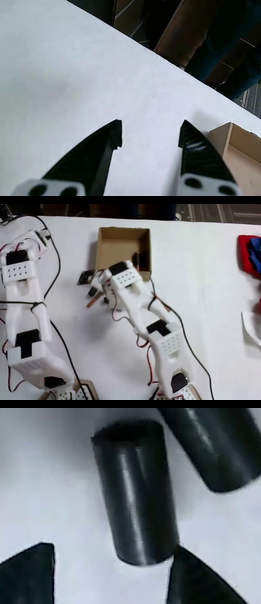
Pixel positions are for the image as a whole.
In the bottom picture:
[request] Does the width of the black sleeve @ (134, 491) exceed 0.028 m? Write 1 for yes and 0 for no.
[reply] 0
[request] How much does the black sleeve @ (134, 491) measure along its longest side? No need to be exact. Reply in plain English.
[reply] That's around 0.04 m.
